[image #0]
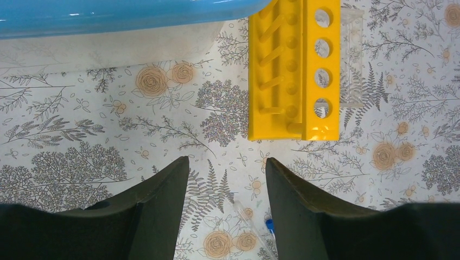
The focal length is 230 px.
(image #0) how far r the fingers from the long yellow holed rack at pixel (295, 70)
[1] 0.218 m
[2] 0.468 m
1
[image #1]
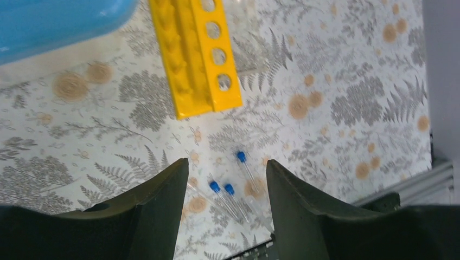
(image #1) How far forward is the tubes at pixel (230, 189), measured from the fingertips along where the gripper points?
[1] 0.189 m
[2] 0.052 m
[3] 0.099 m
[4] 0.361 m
3
